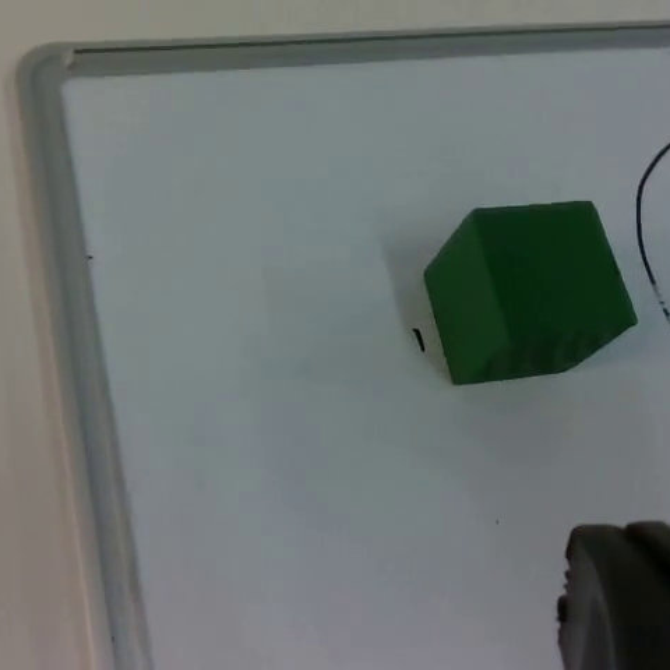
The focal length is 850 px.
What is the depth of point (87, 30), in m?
0.368
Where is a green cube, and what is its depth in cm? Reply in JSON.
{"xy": [529, 291], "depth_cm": 29.1}
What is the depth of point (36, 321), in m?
0.311
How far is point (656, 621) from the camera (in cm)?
9.0
